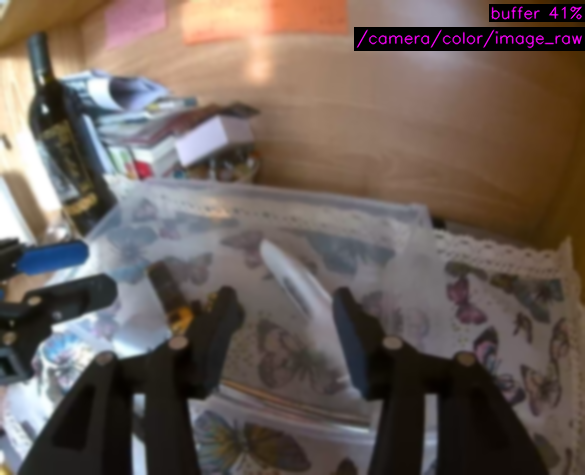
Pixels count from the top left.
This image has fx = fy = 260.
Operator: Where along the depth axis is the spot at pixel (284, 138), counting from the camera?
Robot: around 308 mm
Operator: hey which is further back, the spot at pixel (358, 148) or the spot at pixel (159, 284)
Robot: the spot at pixel (358, 148)
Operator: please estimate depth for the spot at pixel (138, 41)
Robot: around 246 mm
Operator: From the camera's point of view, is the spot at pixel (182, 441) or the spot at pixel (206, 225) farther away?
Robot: the spot at pixel (206, 225)
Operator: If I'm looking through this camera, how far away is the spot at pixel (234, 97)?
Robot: around 288 mm
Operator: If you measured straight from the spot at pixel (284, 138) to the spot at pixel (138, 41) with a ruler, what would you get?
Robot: around 287 mm
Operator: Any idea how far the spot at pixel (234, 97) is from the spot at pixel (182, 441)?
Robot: around 339 mm
